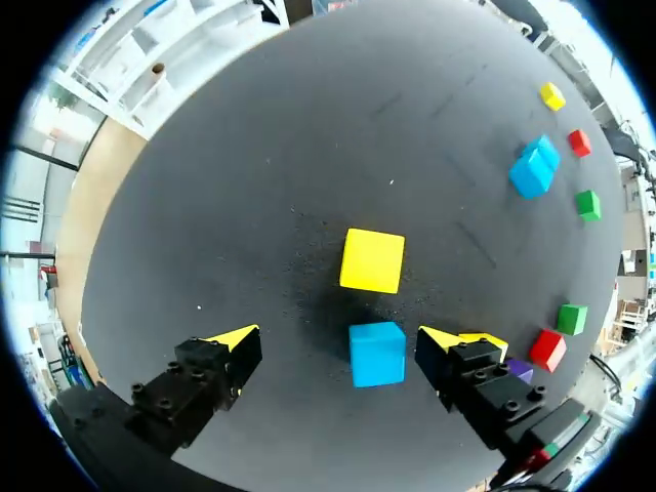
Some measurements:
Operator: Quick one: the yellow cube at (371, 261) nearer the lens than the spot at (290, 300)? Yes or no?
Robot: yes
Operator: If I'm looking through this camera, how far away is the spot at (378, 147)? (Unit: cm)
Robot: 14.2 centimetres from the camera.
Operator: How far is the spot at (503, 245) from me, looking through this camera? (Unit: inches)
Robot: It's 5.4 inches away.
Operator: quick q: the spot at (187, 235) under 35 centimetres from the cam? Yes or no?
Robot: yes
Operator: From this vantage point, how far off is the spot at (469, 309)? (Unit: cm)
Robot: That's 13.5 centimetres.
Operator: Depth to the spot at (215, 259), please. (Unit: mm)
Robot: Depth: 139 millimetres.
